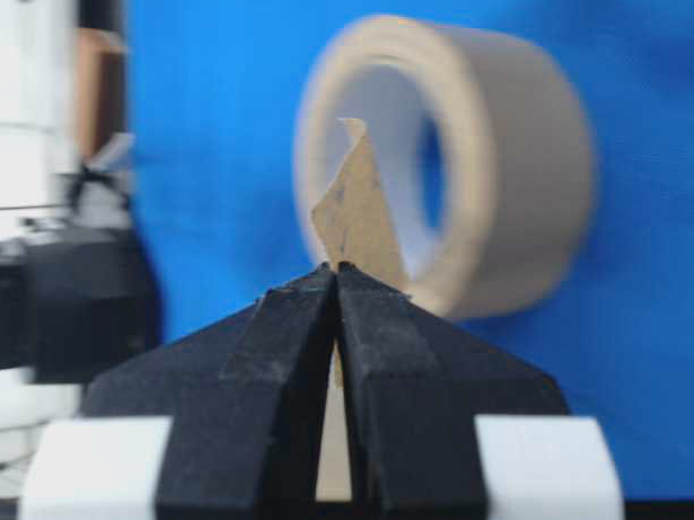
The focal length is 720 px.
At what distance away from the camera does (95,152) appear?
58.2 cm

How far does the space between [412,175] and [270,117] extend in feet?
0.388

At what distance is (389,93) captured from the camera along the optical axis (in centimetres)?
25.2

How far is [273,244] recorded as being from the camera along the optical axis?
0.377 m

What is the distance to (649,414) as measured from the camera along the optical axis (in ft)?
0.686

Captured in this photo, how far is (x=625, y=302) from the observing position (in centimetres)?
21.3

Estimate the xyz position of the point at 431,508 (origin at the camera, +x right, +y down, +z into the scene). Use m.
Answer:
(0.007, 0.021, 0.061)

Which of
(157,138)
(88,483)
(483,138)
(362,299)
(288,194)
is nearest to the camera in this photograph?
(88,483)

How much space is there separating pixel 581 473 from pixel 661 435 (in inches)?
6.37

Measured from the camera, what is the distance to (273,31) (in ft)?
1.178

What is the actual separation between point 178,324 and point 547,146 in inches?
13.42

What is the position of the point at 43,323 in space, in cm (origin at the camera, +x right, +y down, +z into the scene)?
(-21.7, 4.5, 50.7)

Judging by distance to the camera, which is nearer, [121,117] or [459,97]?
[459,97]

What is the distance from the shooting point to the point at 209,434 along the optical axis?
0.216ft

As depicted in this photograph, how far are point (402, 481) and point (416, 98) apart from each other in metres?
0.212

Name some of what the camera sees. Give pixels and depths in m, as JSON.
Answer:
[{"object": "tape roll", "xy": [525, 195], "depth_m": 0.199}]

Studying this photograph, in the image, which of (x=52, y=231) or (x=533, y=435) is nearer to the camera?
(x=533, y=435)

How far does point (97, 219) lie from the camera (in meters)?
0.574
